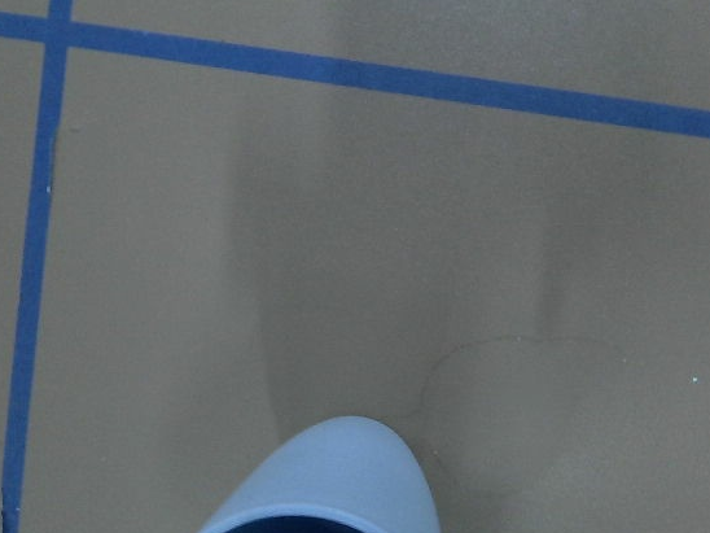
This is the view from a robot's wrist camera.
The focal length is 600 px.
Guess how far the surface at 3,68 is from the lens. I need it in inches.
10.0in
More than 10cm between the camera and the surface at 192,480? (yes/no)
yes
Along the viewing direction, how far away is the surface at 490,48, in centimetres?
22.8cm
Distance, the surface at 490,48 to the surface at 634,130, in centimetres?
6.3cm
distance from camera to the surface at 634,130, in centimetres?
22.5cm
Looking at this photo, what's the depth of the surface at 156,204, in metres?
0.250m
